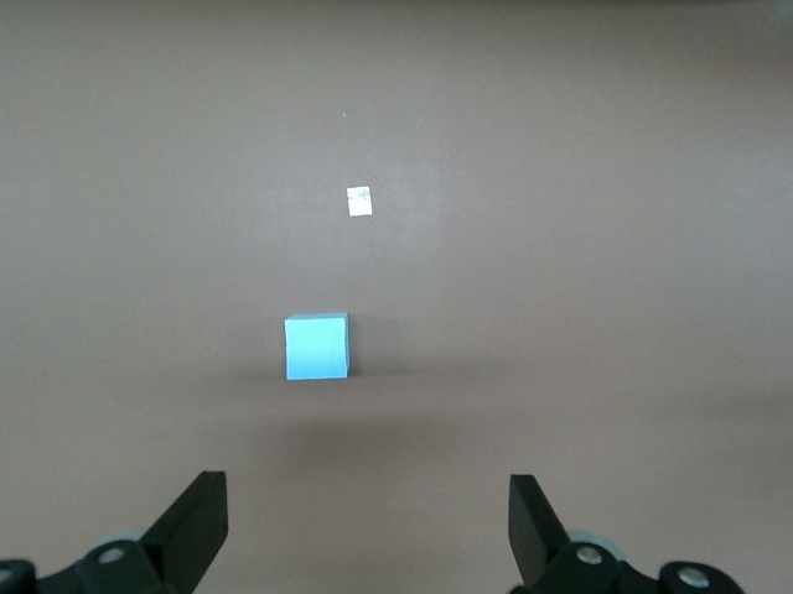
* **camera-to-blue block distance (inches):** 19
